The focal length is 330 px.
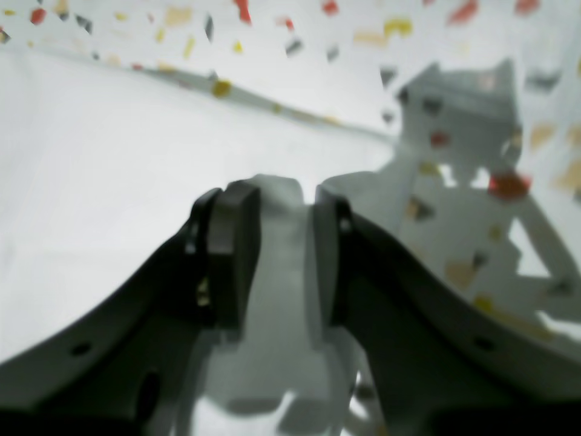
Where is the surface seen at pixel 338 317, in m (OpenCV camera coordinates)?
(0.014, 0.029, 0.096)

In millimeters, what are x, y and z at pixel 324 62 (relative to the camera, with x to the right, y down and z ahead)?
(18, -87, 186)

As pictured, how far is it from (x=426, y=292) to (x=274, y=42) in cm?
18.0

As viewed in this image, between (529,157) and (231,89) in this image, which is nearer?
(529,157)

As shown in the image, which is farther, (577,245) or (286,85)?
(286,85)

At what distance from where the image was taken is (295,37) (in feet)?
0.637

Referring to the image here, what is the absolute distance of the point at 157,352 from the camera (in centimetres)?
7.0

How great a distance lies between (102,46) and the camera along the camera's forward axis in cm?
24.3

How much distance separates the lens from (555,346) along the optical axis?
0.433 feet

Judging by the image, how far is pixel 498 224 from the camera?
0.472 ft

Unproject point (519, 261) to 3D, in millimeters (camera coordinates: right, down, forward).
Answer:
(94, 18, 140)

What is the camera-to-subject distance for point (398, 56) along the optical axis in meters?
0.171

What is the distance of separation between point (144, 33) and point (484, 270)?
0.257 meters

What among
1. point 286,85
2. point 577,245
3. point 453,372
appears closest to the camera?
point 453,372

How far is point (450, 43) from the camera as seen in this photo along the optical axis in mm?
162

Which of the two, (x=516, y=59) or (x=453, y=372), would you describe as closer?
(x=453, y=372)

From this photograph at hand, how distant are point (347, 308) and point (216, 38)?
0.194 m

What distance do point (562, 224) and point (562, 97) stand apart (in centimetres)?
5.3

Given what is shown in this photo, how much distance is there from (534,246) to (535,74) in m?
0.074

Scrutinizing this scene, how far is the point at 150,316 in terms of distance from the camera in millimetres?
66

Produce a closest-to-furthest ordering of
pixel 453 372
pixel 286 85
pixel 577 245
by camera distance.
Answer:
pixel 453 372 < pixel 577 245 < pixel 286 85

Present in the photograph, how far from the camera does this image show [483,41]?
0.512ft
